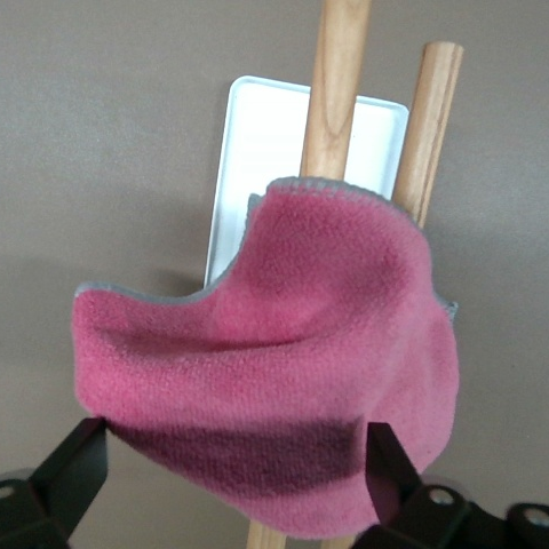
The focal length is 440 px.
(1) Tell me the gap between the fingertips and the white tray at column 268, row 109. Say it as you would aloud.
Solution: Nineteen centimetres.
(2) Per the end effector's camera, does it need to go up or down to point at the magenta cloth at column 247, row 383?
Solution: Up.
